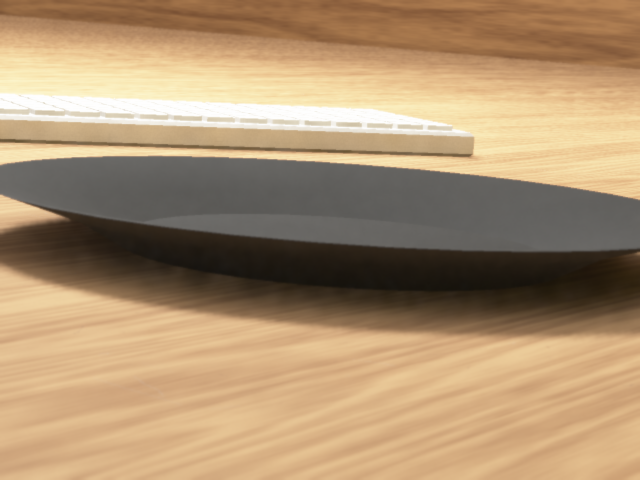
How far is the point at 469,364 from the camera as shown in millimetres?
458

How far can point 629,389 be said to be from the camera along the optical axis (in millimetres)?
441

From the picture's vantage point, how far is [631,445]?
38.4cm

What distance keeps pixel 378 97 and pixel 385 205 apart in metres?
0.93

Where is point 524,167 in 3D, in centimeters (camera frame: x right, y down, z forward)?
(11.2, -4.0, 102.8)

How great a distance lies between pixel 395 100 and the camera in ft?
5.28

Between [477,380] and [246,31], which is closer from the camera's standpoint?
[477,380]

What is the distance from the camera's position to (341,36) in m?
3.30

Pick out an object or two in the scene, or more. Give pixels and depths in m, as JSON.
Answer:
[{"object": "keyboard", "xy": [223, 127], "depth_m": 1.008}]

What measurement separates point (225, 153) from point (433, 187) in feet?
0.90

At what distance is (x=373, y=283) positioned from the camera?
1.831 ft

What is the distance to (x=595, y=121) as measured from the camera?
1503mm

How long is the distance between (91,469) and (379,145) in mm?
719

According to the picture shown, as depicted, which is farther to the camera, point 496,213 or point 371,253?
point 496,213

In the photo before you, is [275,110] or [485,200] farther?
[275,110]

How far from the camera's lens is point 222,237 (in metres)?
0.52

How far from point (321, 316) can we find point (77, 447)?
0.550ft

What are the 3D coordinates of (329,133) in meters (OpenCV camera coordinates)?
(0.005, -0.059, 1.033)
